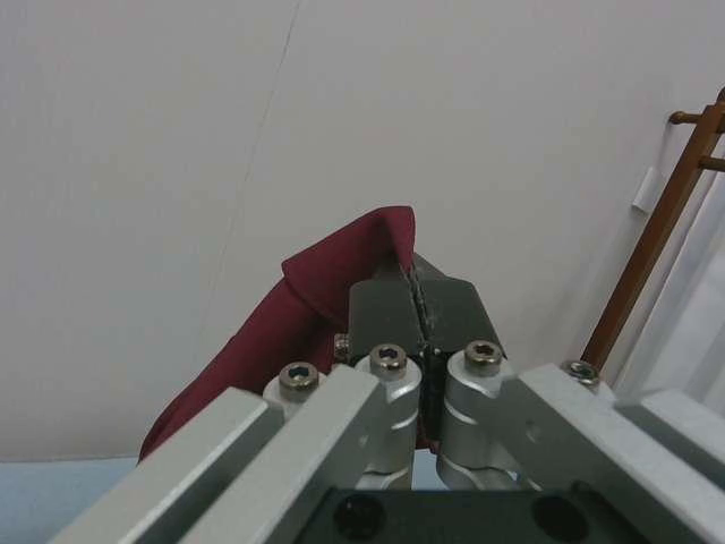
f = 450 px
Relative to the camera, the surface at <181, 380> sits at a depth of 58 cm.
